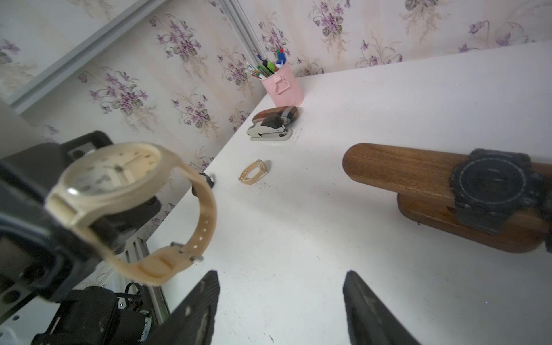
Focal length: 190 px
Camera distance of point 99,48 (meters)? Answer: 0.462 m or so.
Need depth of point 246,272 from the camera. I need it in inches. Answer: Point 246,272 sits about 13.6 in away.
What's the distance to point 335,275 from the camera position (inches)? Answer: 10.6 in.
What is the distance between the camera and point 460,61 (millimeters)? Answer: About 375 mm.
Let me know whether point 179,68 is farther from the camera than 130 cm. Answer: no
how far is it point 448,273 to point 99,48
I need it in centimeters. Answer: About 76.5 cm.
